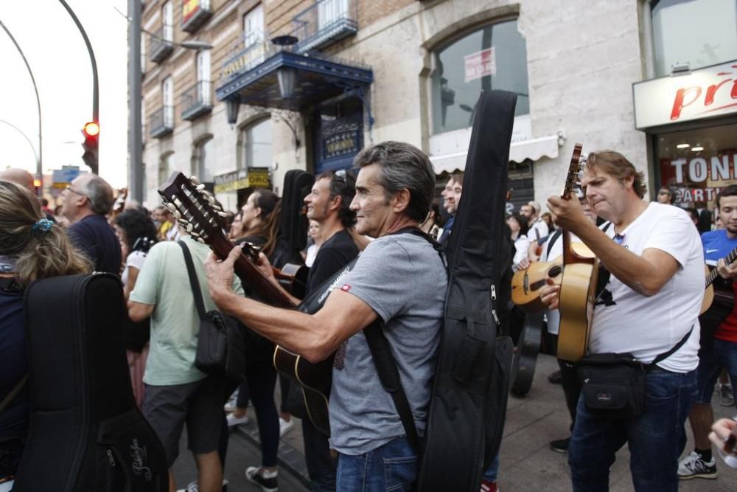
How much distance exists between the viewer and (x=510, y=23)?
977 cm

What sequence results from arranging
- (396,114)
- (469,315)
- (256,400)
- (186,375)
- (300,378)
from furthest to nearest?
(396,114), (256,400), (186,375), (300,378), (469,315)

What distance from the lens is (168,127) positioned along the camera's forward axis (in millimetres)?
20766

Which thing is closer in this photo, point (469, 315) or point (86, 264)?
point (469, 315)

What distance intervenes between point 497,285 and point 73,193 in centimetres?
327

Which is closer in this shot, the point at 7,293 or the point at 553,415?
the point at 7,293

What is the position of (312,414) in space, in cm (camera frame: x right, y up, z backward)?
(-23, -67, -199)

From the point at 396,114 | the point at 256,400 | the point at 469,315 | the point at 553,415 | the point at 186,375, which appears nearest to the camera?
the point at 469,315

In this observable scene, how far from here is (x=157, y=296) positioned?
2.88 meters

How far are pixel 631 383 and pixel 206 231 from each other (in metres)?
1.82

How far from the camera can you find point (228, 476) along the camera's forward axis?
367 cm

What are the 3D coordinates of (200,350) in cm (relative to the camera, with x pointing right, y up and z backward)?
(-94, -58, -279)

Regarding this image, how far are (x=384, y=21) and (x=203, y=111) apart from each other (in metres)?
9.03

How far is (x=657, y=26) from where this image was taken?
311 inches

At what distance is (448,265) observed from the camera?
164cm

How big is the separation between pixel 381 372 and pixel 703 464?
9.57 ft

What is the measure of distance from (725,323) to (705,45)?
19.9 ft

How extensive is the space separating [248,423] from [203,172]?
1639cm

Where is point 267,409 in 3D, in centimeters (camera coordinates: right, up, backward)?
(-70, -113, -346)

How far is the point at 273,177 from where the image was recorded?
15.0 m

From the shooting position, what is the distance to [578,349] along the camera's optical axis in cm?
228

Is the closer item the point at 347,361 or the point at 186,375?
the point at 347,361

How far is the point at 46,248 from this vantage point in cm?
176
